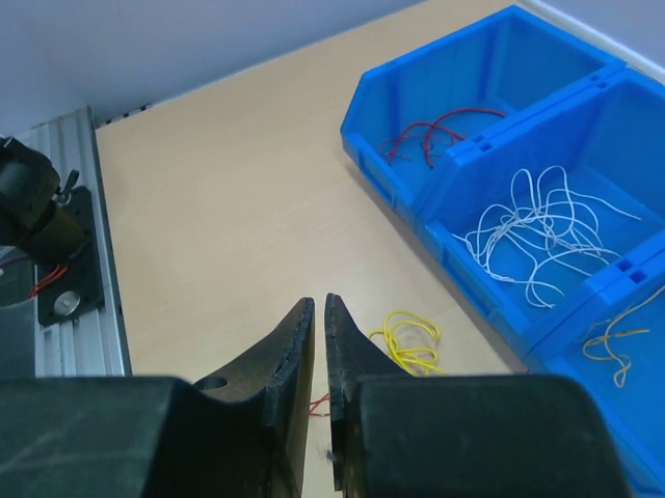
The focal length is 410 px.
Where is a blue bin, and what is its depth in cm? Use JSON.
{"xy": [513, 64], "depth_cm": 47.8}
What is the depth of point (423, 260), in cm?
42.4
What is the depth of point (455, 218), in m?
0.398
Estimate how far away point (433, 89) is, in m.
0.476
